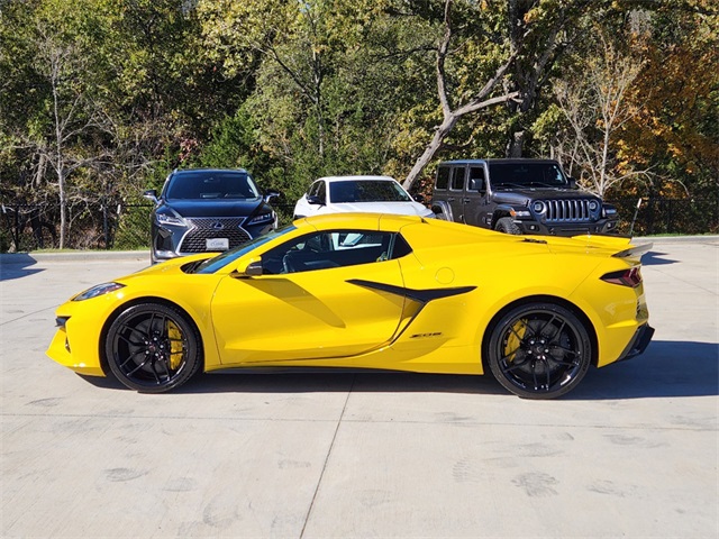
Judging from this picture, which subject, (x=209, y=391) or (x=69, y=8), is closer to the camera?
(x=209, y=391)

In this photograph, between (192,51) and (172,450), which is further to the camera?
(192,51)

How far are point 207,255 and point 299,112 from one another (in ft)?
60.9

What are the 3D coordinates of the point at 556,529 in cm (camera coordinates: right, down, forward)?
(94, 124, 354)

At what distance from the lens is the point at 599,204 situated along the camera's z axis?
12.4 m

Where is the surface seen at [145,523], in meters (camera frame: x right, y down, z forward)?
(-1.04, 1.24, 3.61)

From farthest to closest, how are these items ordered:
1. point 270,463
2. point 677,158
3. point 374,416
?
point 677,158, point 374,416, point 270,463

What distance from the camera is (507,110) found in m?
24.0

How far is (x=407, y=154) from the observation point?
25.0 meters

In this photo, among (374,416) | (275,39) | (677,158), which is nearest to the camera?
(374,416)

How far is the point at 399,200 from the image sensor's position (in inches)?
539

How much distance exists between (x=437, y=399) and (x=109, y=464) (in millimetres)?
2413

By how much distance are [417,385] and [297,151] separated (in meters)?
15.6

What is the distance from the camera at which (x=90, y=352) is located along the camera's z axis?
5.68 metres

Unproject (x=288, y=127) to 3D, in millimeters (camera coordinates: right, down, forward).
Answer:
(-2291, -4563, 23859)

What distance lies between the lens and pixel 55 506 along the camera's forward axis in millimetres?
3801

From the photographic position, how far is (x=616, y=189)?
27.3 meters

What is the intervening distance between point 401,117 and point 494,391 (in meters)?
19.6

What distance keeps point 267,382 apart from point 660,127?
23.8 metres

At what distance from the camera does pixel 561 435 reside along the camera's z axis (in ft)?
15.8

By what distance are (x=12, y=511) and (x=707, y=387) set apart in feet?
16.3

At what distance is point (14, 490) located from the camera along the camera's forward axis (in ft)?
13.2
